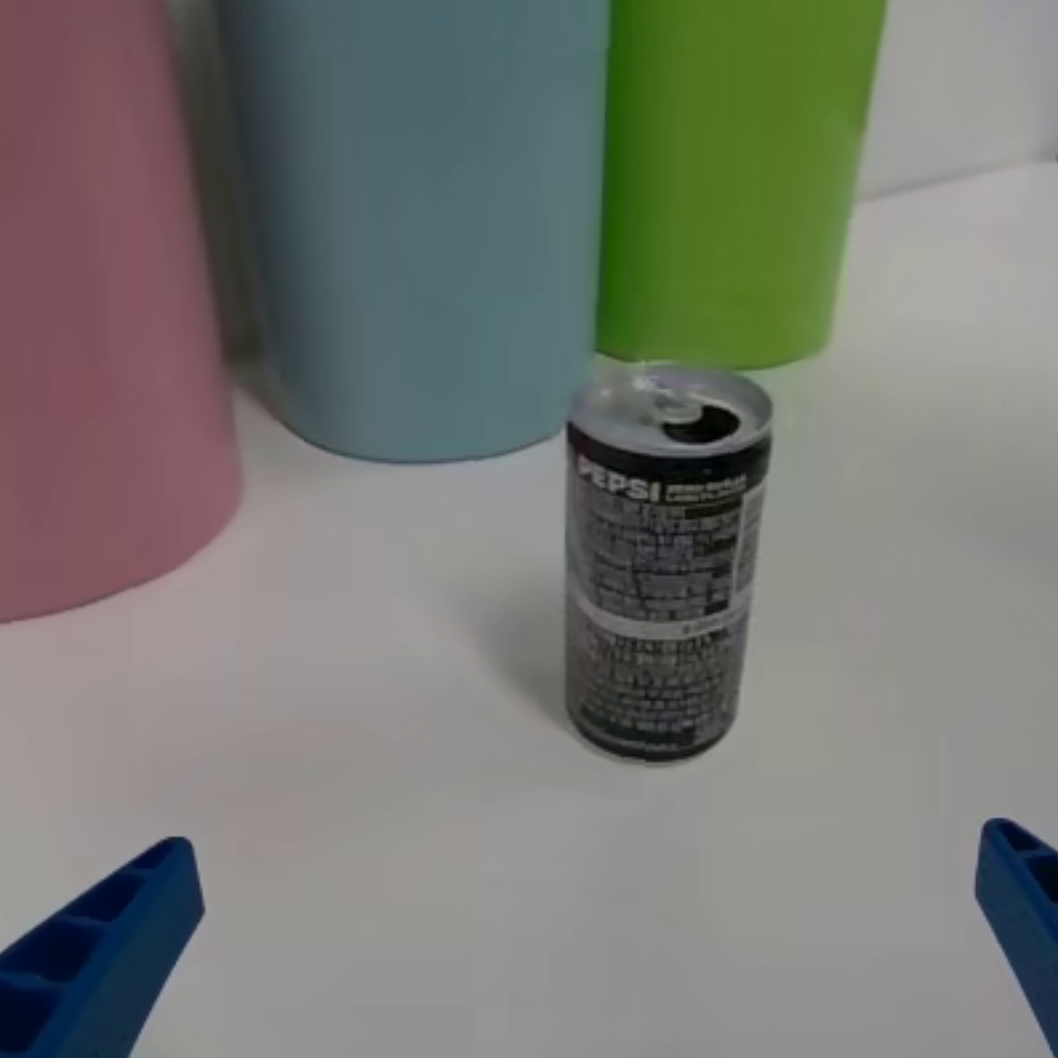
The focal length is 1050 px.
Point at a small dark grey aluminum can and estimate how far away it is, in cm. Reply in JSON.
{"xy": [667, 563], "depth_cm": 26.2}
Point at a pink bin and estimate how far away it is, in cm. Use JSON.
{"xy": [67, 217], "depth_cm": 30.1}
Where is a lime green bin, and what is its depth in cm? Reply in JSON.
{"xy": [747, 91], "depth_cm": 45.2}
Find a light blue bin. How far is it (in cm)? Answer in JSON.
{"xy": [403, 137], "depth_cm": 36.9}
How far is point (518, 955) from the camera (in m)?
0.246
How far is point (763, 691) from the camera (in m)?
0.328
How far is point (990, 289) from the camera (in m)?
0.636
